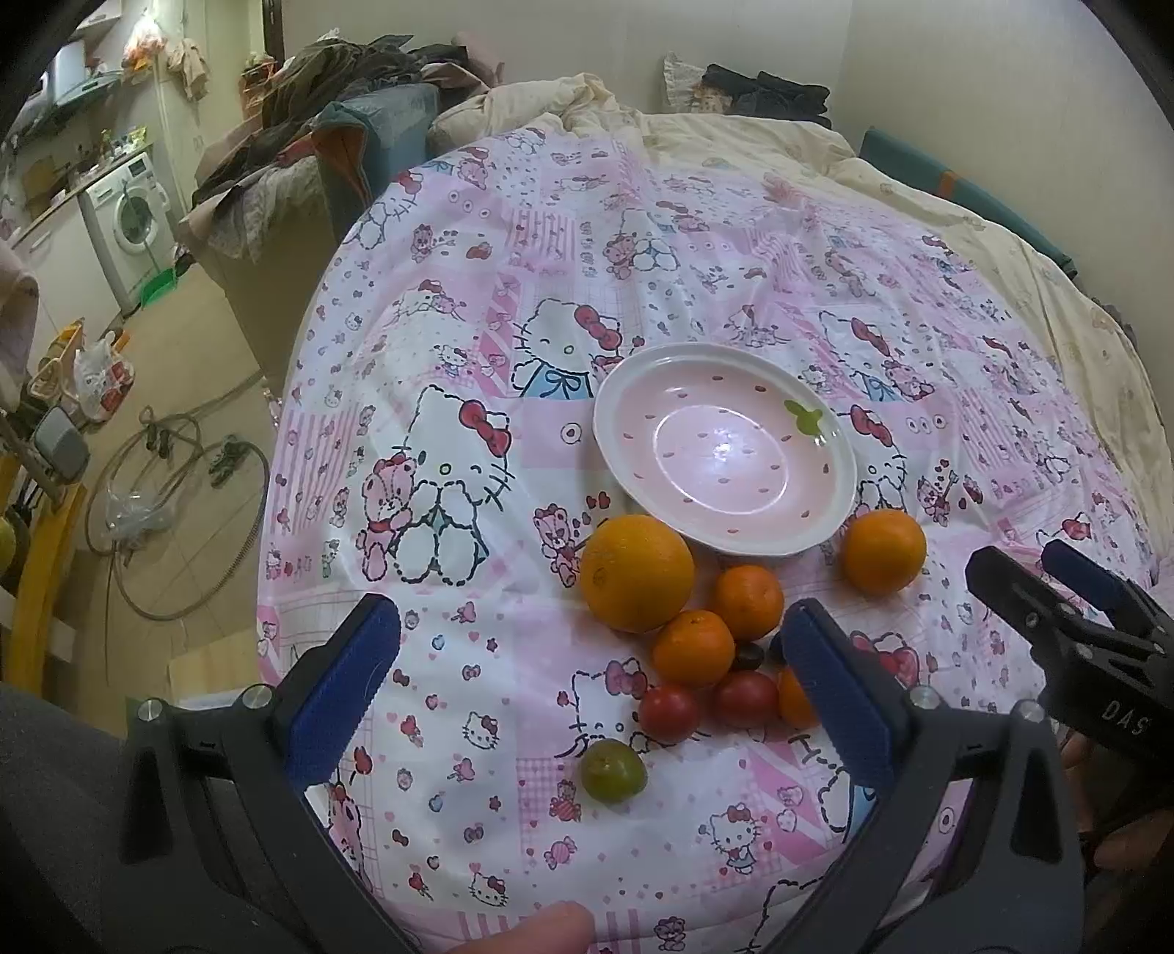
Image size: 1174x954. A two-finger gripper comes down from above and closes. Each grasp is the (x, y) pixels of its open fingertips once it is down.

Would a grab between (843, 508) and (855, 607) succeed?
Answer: No

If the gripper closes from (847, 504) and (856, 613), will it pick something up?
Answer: No

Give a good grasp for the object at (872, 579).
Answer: [[861, 512], [875, 609]]

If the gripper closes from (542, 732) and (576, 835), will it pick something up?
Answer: No

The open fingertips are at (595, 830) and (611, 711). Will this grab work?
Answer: Yes

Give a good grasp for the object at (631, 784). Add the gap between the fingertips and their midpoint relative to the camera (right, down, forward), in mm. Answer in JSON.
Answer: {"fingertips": [[593, 720], [626, 821]], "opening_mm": 55, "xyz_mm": [9, 140, 178]}

